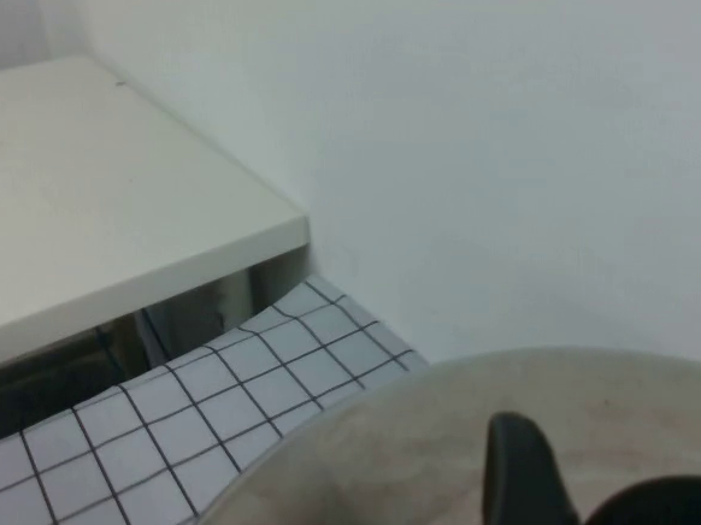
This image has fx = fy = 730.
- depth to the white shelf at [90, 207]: 0.678 meters.
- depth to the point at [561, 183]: 0.400 meters.
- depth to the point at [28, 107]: 0.867 meters.
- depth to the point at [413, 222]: 0.524 meters.
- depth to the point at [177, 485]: 0.497 meters.
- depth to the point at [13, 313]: 0.549 meters.
